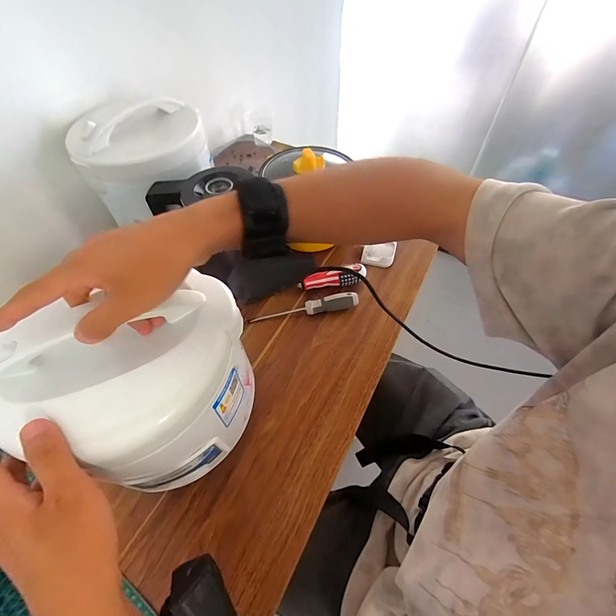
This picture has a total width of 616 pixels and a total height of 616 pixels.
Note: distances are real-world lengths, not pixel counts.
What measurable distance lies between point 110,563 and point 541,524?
0.300m

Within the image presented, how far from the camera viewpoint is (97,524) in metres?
0.203

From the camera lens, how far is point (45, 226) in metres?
0.560

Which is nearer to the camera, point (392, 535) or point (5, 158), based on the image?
point (392, 535)

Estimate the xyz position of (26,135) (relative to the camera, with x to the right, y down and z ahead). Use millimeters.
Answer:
(-462, -283, 515)

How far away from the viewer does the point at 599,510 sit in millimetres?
204

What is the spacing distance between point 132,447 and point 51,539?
0.062 meters

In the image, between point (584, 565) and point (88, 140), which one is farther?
point (88, 140)

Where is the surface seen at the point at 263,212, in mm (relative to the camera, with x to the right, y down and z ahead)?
(-32, -68, 224)

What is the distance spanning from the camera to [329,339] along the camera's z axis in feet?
1.667

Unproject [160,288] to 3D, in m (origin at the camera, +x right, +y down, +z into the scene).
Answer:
(-0.111, -0.015, 0.235)

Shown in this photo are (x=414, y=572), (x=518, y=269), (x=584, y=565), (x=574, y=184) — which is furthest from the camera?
(x=574, y=184)

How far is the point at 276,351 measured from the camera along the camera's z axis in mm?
496

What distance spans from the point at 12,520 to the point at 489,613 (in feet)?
1.054

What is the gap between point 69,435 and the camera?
0.738ft

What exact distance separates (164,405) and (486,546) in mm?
290

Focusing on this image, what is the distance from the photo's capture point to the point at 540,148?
4.000 feet

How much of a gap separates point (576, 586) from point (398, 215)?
0.953ft

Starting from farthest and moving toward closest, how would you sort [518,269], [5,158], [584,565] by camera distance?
[5,158] → [518,269] → [584,565]

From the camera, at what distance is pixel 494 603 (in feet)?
0.708

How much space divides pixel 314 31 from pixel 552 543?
58.91 inches

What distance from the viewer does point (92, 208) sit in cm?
60.2
